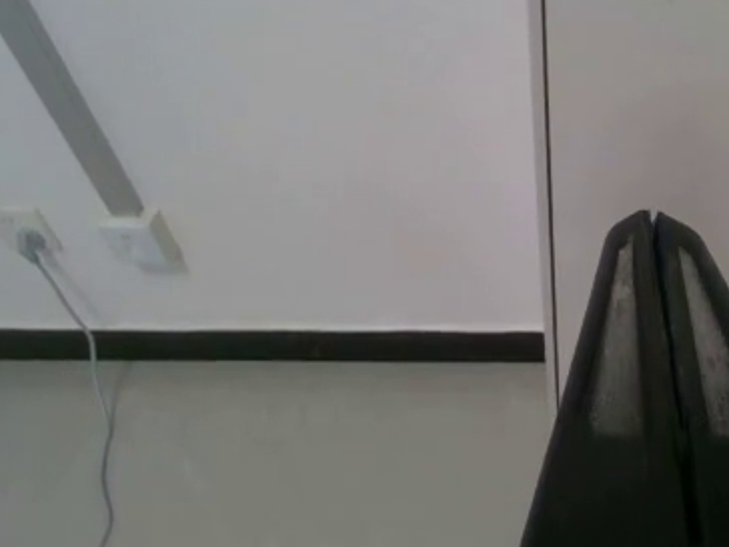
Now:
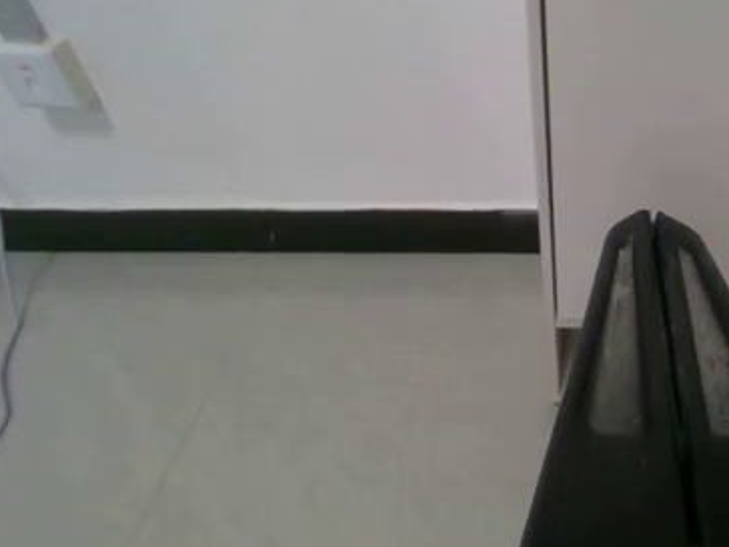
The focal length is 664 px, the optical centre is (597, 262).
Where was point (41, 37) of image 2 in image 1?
[139, 210]
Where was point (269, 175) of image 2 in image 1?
[318, 305]
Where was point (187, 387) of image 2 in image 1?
[256, 491]
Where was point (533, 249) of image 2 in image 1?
[538, 358]
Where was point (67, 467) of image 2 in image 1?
out of view
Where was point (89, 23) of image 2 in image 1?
[178, 200]
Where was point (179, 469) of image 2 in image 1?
out of view
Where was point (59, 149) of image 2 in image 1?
[143, 286]
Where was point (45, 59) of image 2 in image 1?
[143, 229]
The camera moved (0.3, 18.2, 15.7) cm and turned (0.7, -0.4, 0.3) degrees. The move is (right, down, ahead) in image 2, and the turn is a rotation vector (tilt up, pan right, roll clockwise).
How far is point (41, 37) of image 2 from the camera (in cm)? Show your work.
In image 1: (139, 210)
Lens distortion: small
Corrected for the turn = (139, 210) rotated by (-0.7, 0.4, -0.3) degrees = (146, 221)
Disparity in y = 221 - 37 = 184 px
Pixels from centre = 221 - 262 = -41 px
Depth = (focal length · move down - pixels from centre · move ahead) / disparity = (664 · 18.2 - (-41) · 15.7) / 184 = (12084.8 - (-643.7)) / 184 = 12728.5 / 184 = 69.2 cm
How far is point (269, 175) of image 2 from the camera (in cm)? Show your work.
In image 1: (318, 305)
Lens distortion: small
Corrected for the turn = (318, 305) rotated by (-0.7, 0.4, -0.3) degrees = (323, 314)
Disparity in y = 314 - 175 = 139 px
Pixels from centre = 314 - 262 = 52 px
Depth = (focal length · move down - pixels from centre · move ahead) / disparity = (664 · 18.2 - 52 · 15.7) / 139 = (12084.8 - 816.4) / 139 = 11268.4 / 139 = 81.1 cm
